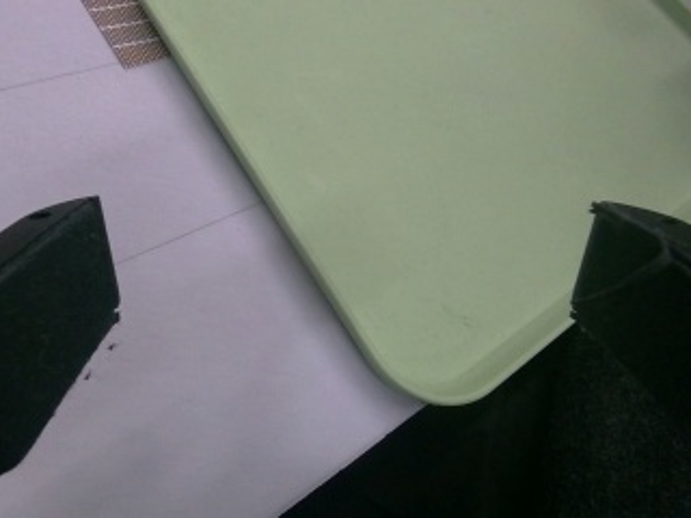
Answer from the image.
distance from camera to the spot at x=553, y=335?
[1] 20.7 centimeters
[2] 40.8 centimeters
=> [1] 20.7 centimeters
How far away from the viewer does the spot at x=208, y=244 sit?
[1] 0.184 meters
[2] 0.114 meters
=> [1] 0.184 meters
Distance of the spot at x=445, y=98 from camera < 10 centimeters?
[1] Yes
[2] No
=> [2] No
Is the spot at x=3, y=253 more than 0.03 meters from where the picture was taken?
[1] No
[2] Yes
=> [2] Yes
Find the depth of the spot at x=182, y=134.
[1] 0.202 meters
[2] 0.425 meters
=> [1] 0.202 meters
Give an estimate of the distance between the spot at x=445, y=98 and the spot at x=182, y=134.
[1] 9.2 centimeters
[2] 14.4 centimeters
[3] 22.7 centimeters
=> [2] 14.4 centimeters
